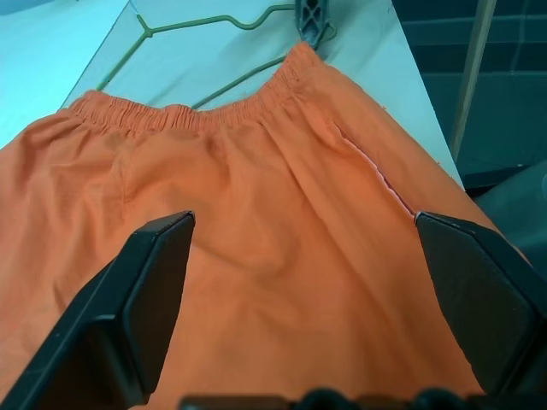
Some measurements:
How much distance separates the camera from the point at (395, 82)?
About 26.2 centimeters.
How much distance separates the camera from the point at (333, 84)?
About 23.0 centimeters.
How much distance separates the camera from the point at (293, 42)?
About 33.8 centimeters.
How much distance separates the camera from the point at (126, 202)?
About 23.0 centimeters.
